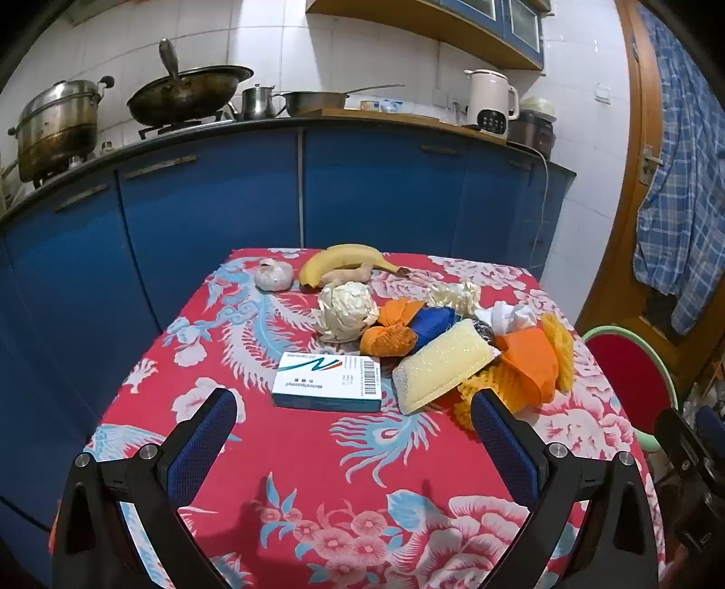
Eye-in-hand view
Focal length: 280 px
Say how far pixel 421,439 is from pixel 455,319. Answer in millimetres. roughly 138 mm
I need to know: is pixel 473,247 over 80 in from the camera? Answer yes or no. No.
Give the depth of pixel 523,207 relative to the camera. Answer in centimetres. Looks like 89.4 cm.
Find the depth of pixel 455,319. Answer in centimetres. Pixel 455,319 sits about 28.9 cm away.
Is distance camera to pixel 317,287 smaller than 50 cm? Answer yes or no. Yes.
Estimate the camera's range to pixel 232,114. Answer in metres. 0.711 m, roughly.
